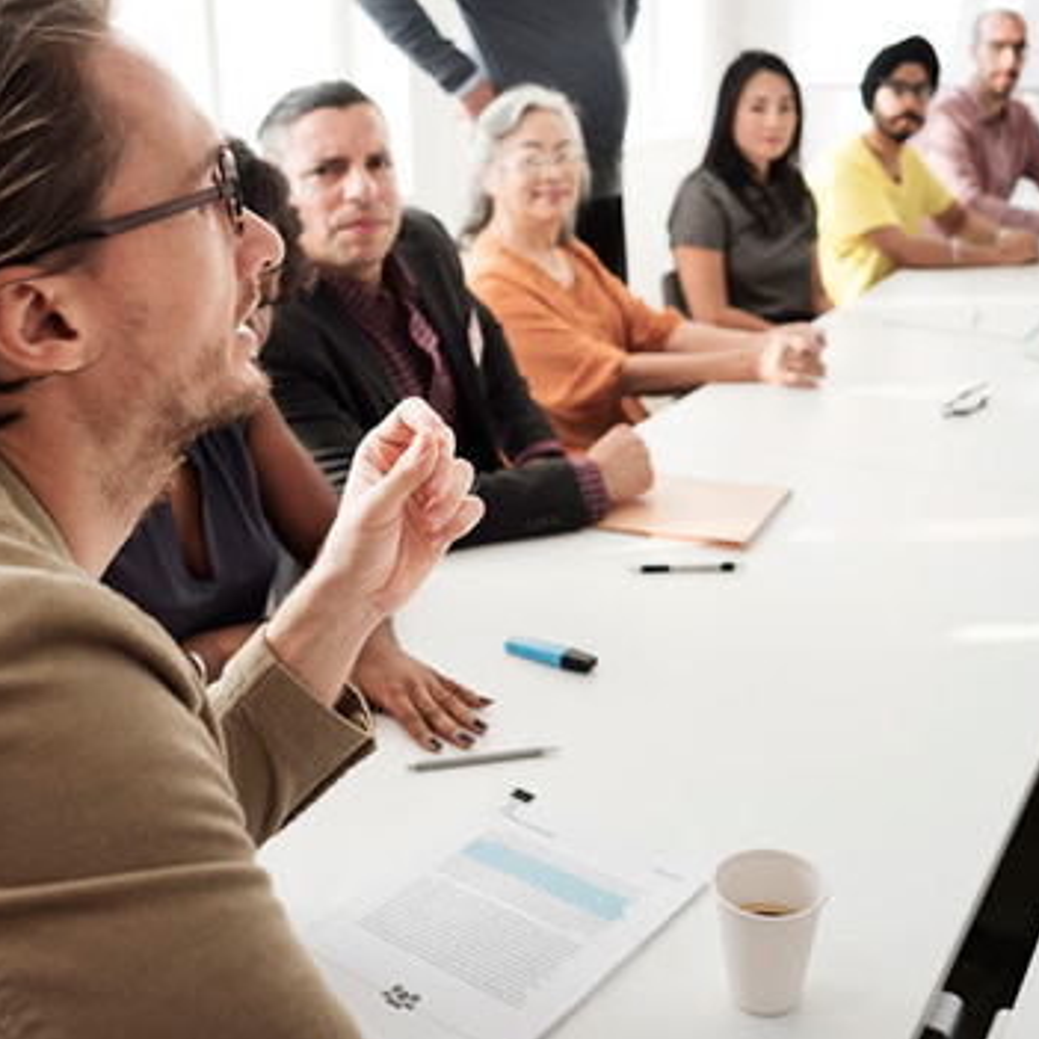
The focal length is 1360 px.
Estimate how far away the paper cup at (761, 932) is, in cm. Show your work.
Opposite edges: (755, 848), (782, 1017)
Actual size across the line of sight ≈ 11.8 cm
Size in pixels = sqrt((782 - 755)^2 + (1017 - 848)^2) = 171 px
Depth = focal length * actual size / size in pixels = 1360 * 11.8 / 171 = 93.8 cm
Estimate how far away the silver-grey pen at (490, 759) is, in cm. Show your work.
Opposite edges: (406, 768), (555, 749)
Actual size across the line of sight ≈ 13.9 cm
Size in pixels = sqrt((555 - 406)^2 + (768 - 749)^2) = 150 px
Depth = focal length * actual size / size in pixels = 1360 * 13.9 / 150 = 126.0 cm
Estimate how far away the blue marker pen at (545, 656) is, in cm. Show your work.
Opposite edges: (504, 647), (597, 664)
Actual size across the line of sight ≈ 10.0 cm
Size in pixels = sqrt((597 - 504)^2 + (664 - 647)^2) = 95 px
Depth = focal length * actual size / size in pixels = 1360 * 10.0 / 95 = 143.2 cm
